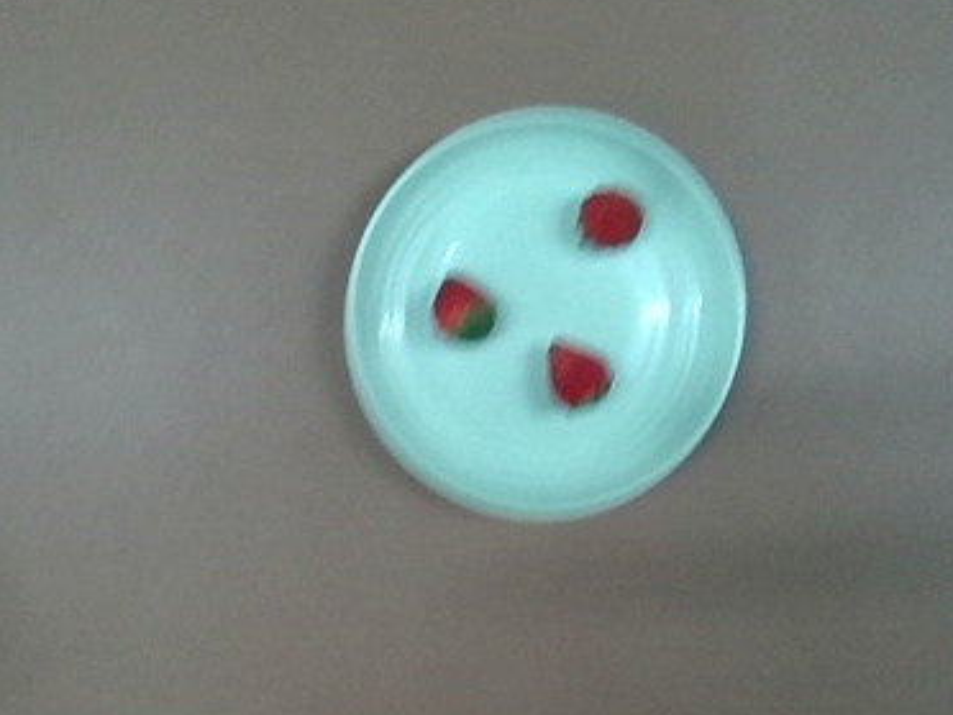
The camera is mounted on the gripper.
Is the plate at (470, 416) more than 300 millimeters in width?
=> No
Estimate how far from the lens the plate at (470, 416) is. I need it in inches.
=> I'd estimate 20.5 inches.
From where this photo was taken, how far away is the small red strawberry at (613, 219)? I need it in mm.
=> 487 millimeters or so.
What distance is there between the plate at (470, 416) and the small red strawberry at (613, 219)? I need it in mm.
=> That's roughly 121 millimeters.
